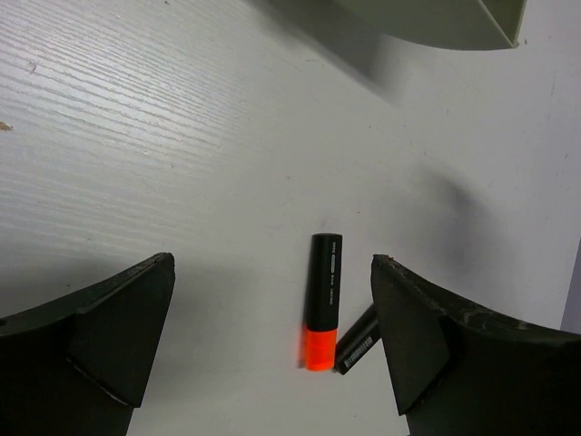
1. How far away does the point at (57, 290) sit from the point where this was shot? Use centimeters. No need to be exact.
That's 18 centimeters.
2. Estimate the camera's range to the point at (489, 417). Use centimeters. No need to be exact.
About 7 centimeters.
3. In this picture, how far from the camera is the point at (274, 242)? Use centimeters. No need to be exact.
I'd estimate 25 centimeters.
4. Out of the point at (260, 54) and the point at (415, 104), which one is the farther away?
Farther: the point at (415, 104)
